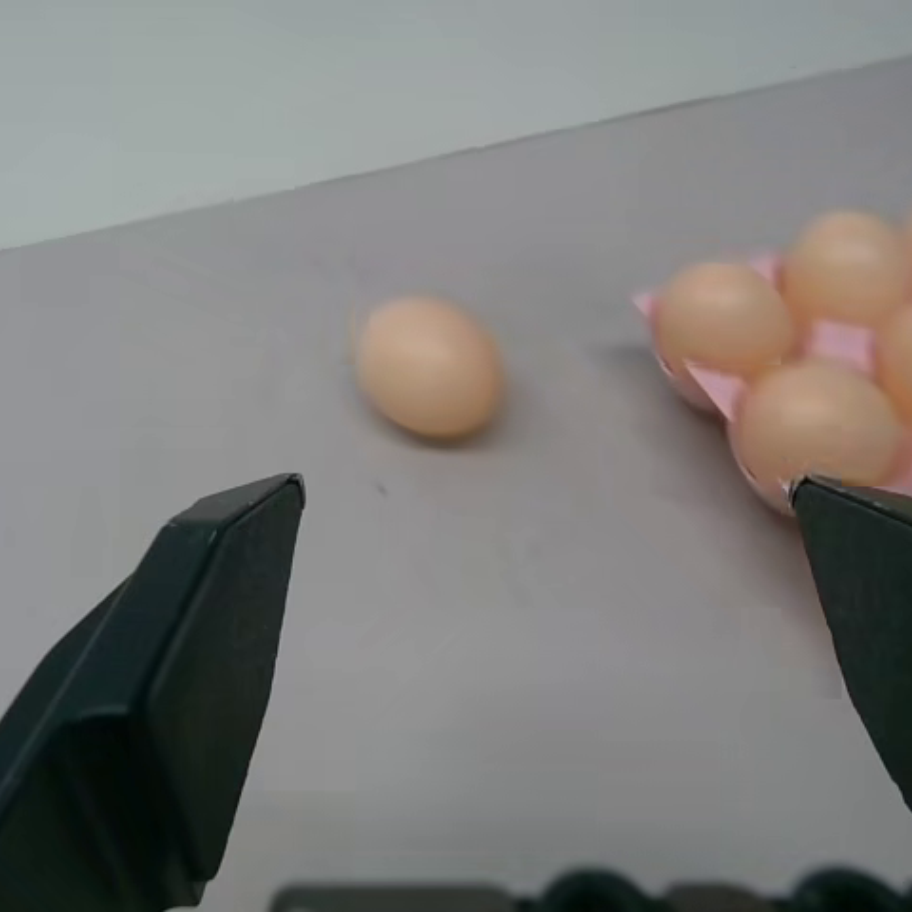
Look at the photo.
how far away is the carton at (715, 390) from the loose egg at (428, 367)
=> Roughly 8.0 cm
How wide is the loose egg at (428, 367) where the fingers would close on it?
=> Roughly 4.2 cm
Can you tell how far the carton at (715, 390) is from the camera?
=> Roughly 20.9 cm
